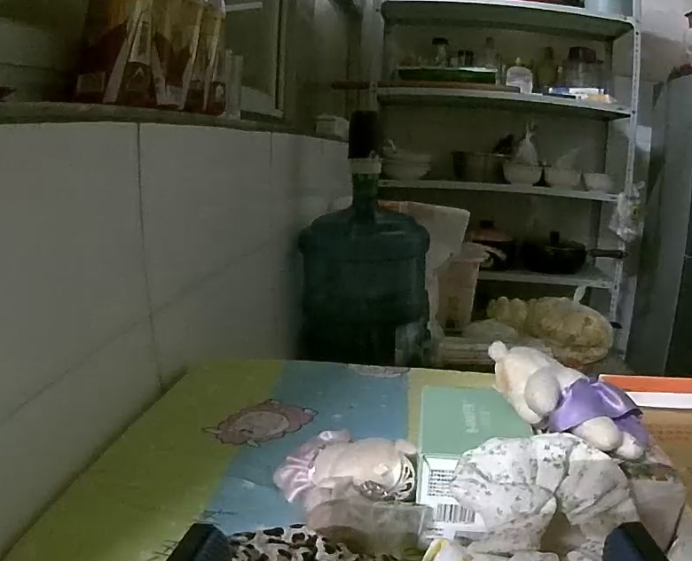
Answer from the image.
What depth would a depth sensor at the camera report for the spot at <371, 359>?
43.5 inches from the camera.

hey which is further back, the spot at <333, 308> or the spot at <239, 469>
The spot at <333, 308> is deeper.

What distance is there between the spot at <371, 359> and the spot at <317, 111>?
Straight line: 35.7 inches.

